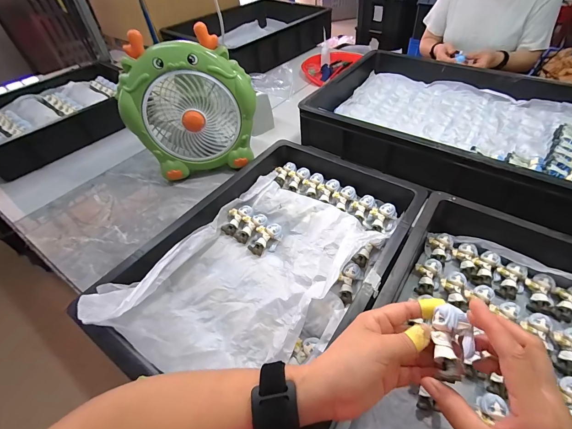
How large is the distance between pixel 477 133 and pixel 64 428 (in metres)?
0.767

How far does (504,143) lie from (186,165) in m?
0.682

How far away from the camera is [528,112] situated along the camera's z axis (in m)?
0.631

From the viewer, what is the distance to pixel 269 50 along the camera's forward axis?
3.306 feet

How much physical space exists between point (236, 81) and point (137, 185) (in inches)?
13.87

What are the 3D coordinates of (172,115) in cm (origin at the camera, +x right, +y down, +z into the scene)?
(-25.0, -22.2, 65.3)

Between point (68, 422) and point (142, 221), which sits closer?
point (68, 422)

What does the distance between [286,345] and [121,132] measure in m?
0.888

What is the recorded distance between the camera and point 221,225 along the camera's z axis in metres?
0.499

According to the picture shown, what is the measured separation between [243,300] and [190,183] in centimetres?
36.4

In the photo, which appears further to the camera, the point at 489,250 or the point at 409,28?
the point at 409,28

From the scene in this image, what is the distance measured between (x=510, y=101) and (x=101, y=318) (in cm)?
91.1

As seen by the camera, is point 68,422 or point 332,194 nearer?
point 68,422

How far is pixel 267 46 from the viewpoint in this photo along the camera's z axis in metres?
0.996

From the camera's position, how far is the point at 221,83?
554 millimetres

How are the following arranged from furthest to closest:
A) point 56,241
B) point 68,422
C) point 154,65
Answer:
point 56,241 → point 154,65 → point 68,422

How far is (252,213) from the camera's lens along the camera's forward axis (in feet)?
1.660

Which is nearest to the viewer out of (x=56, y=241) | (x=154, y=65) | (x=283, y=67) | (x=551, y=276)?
(x=551, y=276)

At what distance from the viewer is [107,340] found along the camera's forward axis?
0.339m

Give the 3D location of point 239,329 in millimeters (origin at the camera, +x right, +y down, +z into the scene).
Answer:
(-59, 149, 377)

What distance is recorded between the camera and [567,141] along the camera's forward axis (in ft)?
1.707

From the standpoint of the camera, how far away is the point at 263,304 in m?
0.386

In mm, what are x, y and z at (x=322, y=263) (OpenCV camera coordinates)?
(53, 69, 403)
